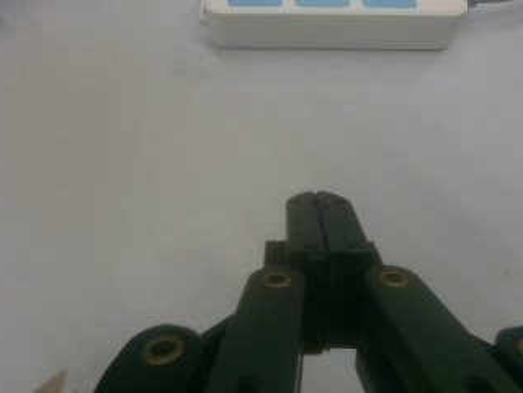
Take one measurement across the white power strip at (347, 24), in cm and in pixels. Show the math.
Actual size ≈ 16.0 cm
Opposite edges: (206, 24), (458, 24)
Size in the image = 458 - 206 = 252 px
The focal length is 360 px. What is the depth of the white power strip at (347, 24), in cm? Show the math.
Depth = focal length * actual size / size in the image = 360 * 16.0 / 252 = 22.9 cm
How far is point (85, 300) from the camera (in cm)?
17.1
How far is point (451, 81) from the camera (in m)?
0.23
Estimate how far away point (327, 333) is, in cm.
8.1
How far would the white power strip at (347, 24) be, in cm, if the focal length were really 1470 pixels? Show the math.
Depth = focal length * actual size / size in the image = 1470 * 16.0 / 252 = 93.3 cm
